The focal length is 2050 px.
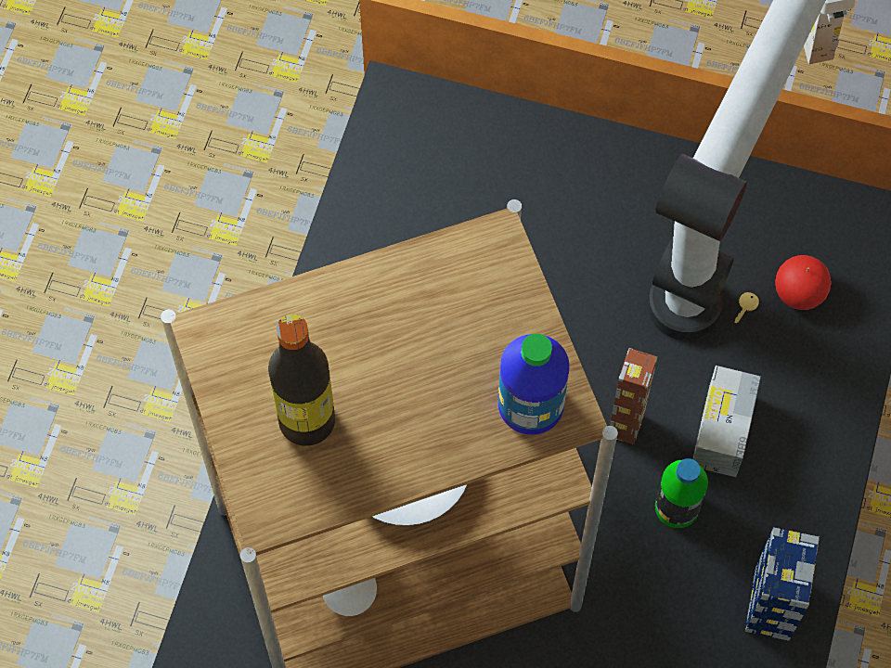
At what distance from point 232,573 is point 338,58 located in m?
1.437

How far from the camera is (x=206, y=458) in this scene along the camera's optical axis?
2.585 metres

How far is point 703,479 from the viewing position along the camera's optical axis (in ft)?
8.803

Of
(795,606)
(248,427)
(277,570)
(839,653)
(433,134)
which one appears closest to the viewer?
(248,427)

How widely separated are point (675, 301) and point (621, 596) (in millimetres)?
417

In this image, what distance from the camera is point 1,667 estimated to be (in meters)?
3.415

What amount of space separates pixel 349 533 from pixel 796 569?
0.609 m

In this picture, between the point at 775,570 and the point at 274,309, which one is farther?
the point at 775,570

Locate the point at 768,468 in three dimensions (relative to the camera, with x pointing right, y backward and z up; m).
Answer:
(0.441, -2.808, -0.185)

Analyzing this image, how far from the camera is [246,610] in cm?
272.5

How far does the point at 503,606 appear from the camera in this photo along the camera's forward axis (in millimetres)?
2717

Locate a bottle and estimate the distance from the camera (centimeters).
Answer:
(681,493), 267.3 centimeters

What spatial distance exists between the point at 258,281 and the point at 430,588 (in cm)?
130.3

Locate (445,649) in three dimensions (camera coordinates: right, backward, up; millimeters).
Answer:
(-1, -2693, -415)

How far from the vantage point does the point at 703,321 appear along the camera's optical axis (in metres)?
2.862

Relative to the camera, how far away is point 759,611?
8.618 feet

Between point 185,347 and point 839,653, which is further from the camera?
point 839,653

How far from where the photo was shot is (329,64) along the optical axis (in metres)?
3.900
